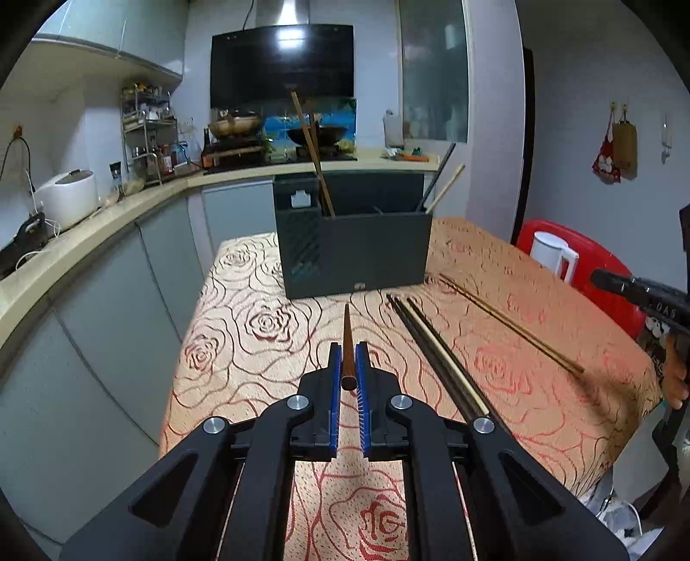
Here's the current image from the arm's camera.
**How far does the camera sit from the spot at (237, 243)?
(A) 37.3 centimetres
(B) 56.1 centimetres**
(B)

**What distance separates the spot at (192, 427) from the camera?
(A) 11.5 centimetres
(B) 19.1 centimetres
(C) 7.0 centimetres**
(B)

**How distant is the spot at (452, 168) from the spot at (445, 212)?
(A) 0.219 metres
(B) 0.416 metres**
(A)

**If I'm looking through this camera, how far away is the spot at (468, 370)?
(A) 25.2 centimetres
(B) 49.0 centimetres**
(A)

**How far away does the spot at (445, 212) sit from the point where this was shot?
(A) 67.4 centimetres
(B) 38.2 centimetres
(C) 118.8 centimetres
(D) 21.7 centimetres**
(C)

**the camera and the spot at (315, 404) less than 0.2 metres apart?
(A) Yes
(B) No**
(A)

